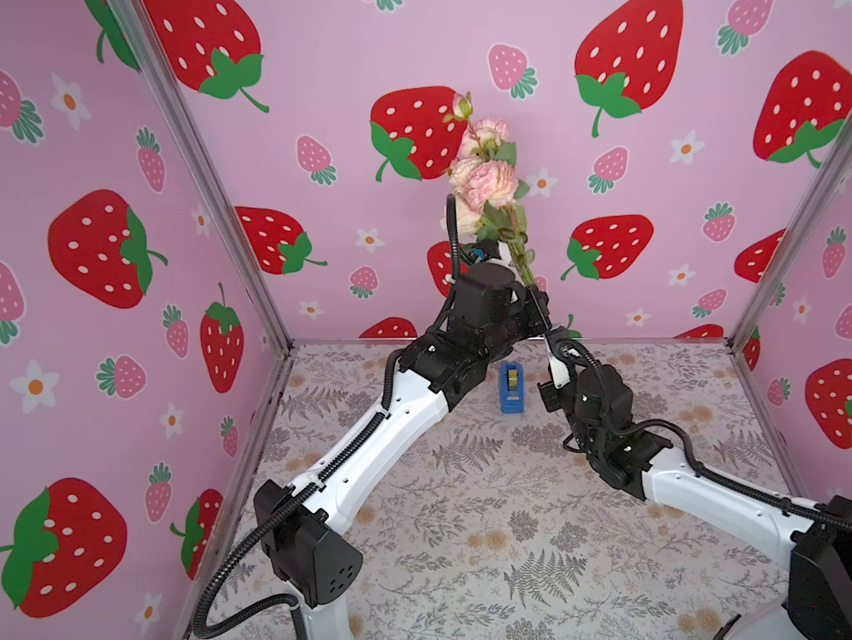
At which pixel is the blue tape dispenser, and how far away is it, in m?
(513, 375), 1.085 m
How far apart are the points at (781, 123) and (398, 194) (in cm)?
72.0
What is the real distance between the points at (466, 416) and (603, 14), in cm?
76.6
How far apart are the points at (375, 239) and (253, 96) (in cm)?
32.6
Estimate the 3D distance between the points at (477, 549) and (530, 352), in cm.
52.5
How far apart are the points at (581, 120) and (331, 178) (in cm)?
49.0
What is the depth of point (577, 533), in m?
0.91
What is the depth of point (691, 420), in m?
1.08
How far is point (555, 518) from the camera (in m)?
0.93
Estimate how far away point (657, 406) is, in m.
1.10
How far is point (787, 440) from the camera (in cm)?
109.1
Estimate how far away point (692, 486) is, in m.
0.54
